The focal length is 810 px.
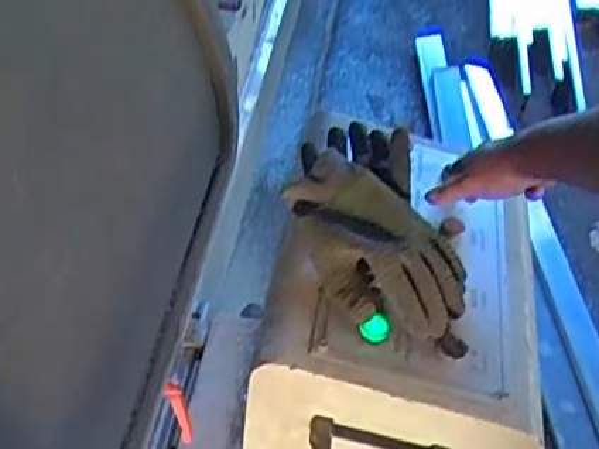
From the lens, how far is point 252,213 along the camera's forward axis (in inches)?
72.93

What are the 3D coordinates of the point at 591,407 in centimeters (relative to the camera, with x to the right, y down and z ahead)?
(58.9, 37.0, 165.8)

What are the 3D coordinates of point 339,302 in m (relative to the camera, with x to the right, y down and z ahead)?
(0.039, 0.077, 0.795)

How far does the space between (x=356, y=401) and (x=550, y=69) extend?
2124 mm

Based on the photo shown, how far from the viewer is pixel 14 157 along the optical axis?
617 mm

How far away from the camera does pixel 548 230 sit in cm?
217.0

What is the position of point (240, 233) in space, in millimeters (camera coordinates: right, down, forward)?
(-132, 21, 1822)

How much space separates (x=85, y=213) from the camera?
2.389ft

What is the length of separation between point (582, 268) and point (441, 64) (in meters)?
1.045

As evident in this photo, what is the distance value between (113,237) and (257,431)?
24.6 cm

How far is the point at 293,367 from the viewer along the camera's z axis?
74.5cm

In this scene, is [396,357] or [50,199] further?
[396,357]

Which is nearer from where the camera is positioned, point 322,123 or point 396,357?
point 396,357

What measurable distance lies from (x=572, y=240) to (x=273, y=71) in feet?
3.028

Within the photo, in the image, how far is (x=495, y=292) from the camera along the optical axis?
87.3cm

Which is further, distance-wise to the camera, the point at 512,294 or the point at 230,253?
the point at 230,253

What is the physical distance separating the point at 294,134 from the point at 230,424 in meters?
1.201

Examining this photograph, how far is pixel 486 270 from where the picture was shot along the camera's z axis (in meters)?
0.894

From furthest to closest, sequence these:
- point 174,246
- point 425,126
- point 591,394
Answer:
point 425,126 > point 591,394 > point 174,246

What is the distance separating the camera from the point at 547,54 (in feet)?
8.849

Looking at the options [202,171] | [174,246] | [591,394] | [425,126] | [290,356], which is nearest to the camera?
[290,356]

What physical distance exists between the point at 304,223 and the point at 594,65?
84.91 inches

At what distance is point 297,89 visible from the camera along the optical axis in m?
2.398
